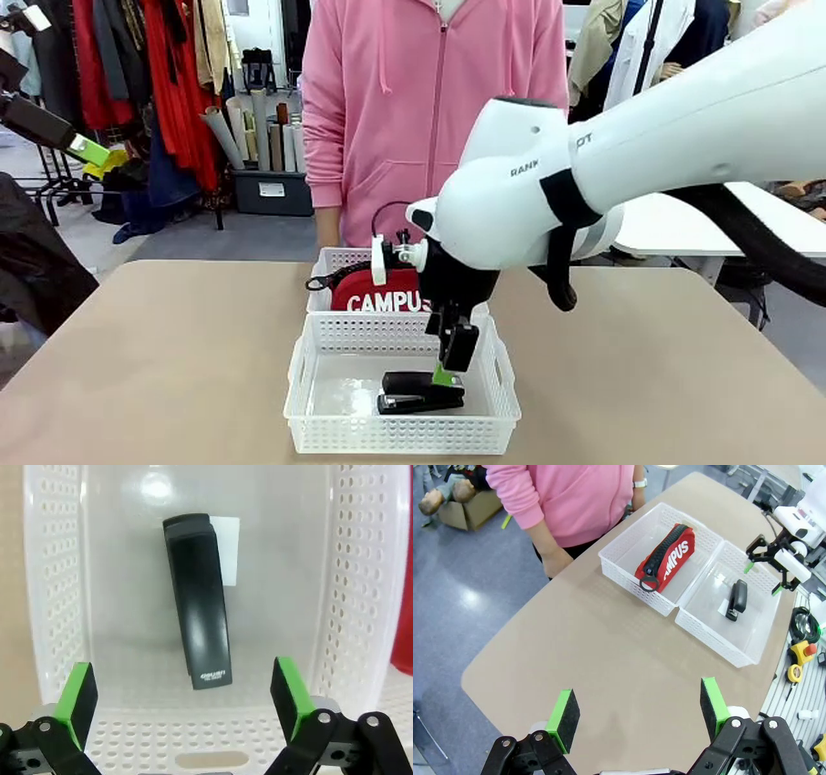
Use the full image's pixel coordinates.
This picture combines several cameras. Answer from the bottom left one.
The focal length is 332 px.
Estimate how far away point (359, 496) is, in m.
0.202
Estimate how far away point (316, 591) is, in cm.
24.6
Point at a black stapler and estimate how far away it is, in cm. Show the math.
Position in the image: (198, 613)
Opposite edges: (176, 605), (223, 597)
Size in the image = √((223 - 176)² + (605 - 597)²) = 48 px
Actual size ≈ 2.9 cm
Distance = focal length · actual size / size in the image = 332 · 2.9 / 48 = 20.1 cm
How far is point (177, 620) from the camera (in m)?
0.247
